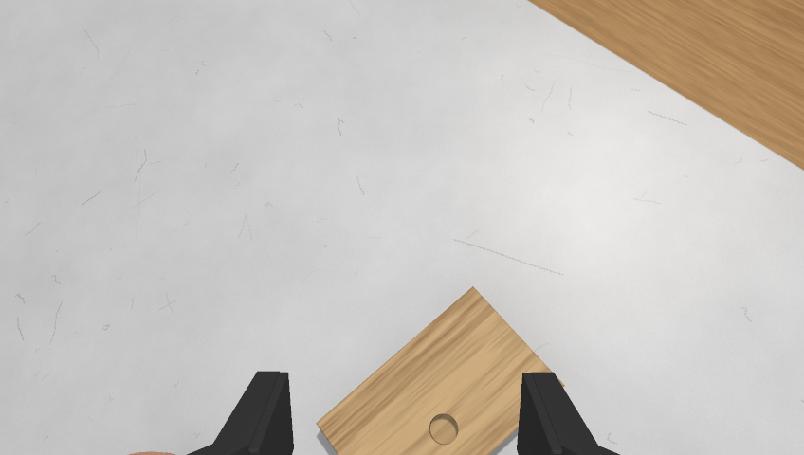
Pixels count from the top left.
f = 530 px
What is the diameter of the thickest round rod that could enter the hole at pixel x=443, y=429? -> 1 cm
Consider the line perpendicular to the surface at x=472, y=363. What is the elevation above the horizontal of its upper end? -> 90 deg
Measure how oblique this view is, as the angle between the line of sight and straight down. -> 22 deg
